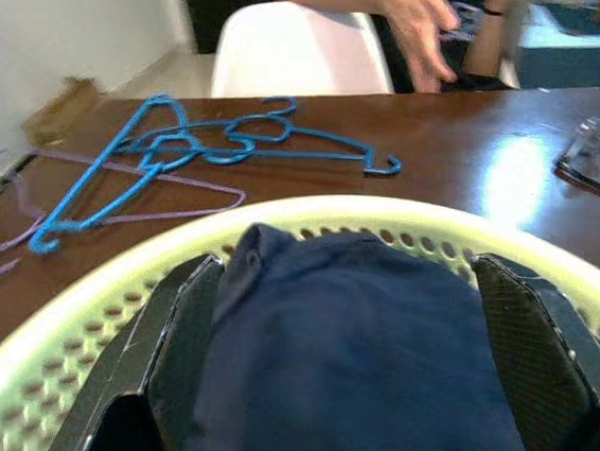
(1) How far away does point (420, 13) sit from the point where this was shot (centimetres)?
Solution: 56.0
(2) Would you say point (272, 53) sits under 200 cm away from the camera? (yes/no)
Solution: yes
(3) Does point (242, 230) appear deeper in the image than point (546, 393)? (yes/no)
Solution: yes
(4) distance camera point (178, 122)
I need it in centimetres.
Solution: 57.9
(5) Not the pixel distance, the real one: how far is point (178, 122) from point (420, 13) (centimetres)?
Solution: 35.0
